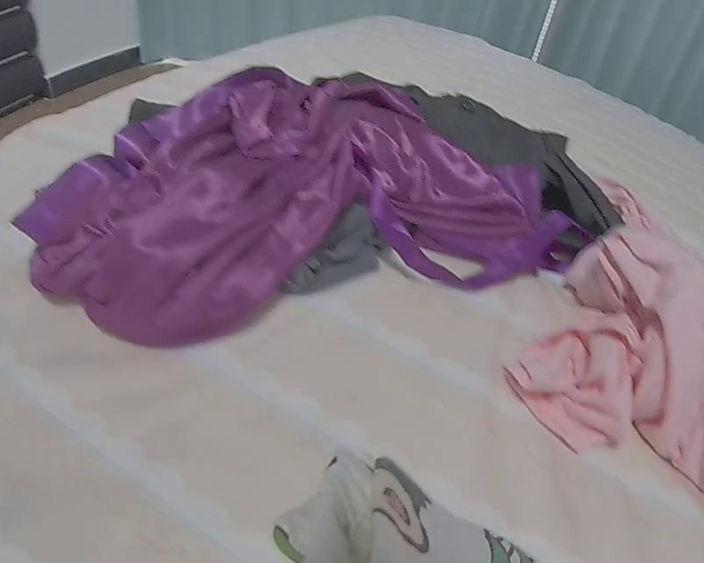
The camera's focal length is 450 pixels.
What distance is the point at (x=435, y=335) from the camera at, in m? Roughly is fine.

0.30 m

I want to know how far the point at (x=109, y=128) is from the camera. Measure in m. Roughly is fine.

0.50 m

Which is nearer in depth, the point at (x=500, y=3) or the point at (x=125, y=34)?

The point at (x=500, y=3)

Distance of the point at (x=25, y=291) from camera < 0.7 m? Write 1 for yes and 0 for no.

1

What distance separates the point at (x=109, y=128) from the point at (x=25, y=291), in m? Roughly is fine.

0.27 m

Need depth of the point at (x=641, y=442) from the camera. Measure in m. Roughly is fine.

0.25 m

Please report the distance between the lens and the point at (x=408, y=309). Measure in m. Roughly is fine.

0.32 m

